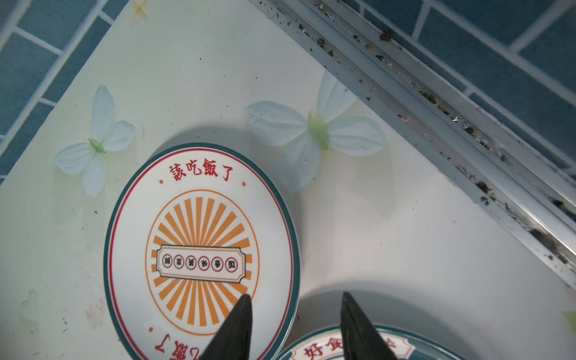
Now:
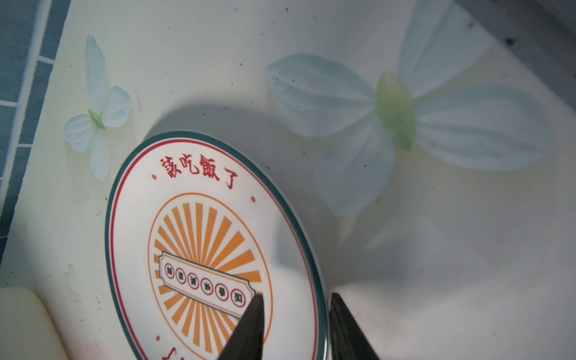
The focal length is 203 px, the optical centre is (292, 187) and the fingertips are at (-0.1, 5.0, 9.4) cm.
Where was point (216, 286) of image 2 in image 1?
[212, 260]
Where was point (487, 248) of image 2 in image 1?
[370, 197]
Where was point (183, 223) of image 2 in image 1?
[184, 215]
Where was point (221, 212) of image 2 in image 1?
[218, 200]
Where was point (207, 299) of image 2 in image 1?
[203, 275]
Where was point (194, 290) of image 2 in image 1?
[192, 270]
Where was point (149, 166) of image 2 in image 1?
[158, 173]
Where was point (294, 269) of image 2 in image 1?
[275, 229]
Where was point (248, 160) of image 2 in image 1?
[243, 156]
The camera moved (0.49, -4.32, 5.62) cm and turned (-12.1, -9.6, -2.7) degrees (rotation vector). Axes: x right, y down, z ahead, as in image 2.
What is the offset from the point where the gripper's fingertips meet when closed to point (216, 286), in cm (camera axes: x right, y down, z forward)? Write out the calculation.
Same point in image 1: (212, 260)
Lens distortion: small
Corrected for the turn = (212, 260) rotated by (12.1, 9.6, 2.7) degrees = (250, 209)
Shift in y = 209 - 286 = -77 px
Pixels from centre = 209 - 187 = 22 px
Depth = (focal length * move down - pixels from centre * move ahead) / shift = (203 * (-4.32) - 22 * 5.62) / (-77) = (-876.96 - 123.64) / (-77) = -1000.6 / (-77) = 13.0 cm
Right of the camera ≈ -4.9 cm
Down from the camera ≈ 5.9 cm
From the fingertips = (right, down, depth) - fingertips = (-4.9, 5.9, 13.0) - (-0.1, 5.0, 9.4) = (-4.8, 0.9, 3.6) cm
Would closing now pinch that exact spot? no
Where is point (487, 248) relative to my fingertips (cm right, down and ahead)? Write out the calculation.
Same point in image 1: (370, 197)
Lens distortion: small
Corrected for the turn = (370, 197) rotated by (12.1, 9.6, 2.7) degrees = (414, 158)
Shift in y = 158 - 248 = -90 px
Pixels from centre = 158 - 187 = -29 px
Depth = (focal length * move down - pixels from centre * move ahead) / shift = (203 * (-4.32) - (-29) * 5.62) / (-90) = (-876.96 - (-162.98)) / (-90) = -713.98 / (-90) = 7.9 cm
Right of the camera ≈ 7.6 cm
Down from the camera ≈ 2.2 cm
From the fingertips = (right, down, depth) - fingertips = (7.6, 2.2, 7.9) - (-0.1, 5.0, 9.4) = (7.7, -2.8, -1.5) cm
Would closing now pinch that exact spot? no
